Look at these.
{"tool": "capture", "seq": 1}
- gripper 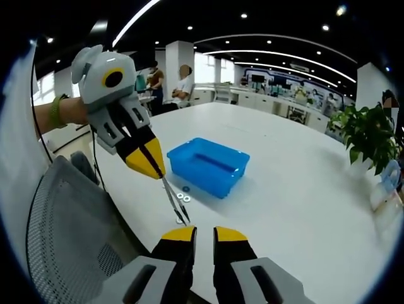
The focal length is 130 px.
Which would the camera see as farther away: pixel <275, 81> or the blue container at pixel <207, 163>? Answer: pixel <275, 81>
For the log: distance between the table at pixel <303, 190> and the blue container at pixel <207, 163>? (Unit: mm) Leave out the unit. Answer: 275
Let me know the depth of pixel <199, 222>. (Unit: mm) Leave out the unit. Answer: 222
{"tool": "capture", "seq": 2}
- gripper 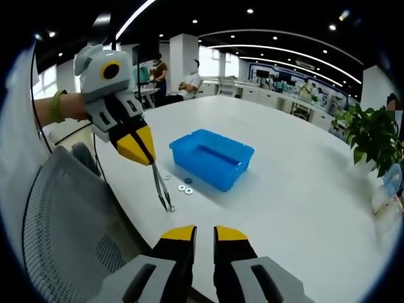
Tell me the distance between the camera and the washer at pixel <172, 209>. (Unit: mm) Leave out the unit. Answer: 226
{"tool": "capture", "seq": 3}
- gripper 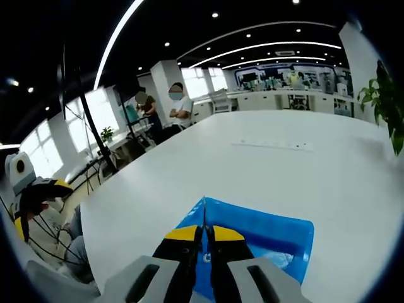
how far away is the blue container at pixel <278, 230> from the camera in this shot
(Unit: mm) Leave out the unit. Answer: 139
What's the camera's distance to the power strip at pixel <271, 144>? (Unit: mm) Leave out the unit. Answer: 399
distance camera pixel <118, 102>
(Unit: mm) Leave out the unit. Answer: 1526
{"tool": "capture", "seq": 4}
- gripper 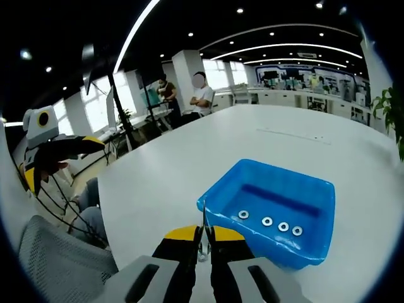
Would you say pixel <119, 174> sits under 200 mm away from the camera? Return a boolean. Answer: False
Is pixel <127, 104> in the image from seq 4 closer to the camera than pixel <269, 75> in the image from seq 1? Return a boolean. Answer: True
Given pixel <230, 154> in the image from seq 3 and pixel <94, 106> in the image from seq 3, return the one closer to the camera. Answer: pixel <230, 154> in the image from seq 3
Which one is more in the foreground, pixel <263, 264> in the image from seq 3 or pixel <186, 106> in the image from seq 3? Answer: pixel <263, 264> in the image from seq 3
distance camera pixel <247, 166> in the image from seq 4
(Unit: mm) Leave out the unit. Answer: 216
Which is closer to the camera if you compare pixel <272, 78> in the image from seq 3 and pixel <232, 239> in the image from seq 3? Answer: pixel <232, 239> in the image from seq 3
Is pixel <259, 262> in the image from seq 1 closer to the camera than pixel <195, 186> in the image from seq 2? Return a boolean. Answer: True
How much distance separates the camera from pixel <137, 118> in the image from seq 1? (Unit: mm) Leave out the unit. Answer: 156
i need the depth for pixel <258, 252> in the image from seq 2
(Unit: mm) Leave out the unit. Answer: 160
